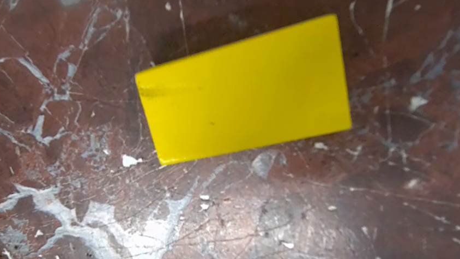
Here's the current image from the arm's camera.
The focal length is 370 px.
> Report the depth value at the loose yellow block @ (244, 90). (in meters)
0.109 meters
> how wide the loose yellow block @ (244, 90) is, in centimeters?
3.0 centimeters
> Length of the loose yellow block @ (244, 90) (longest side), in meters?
0.060 meters
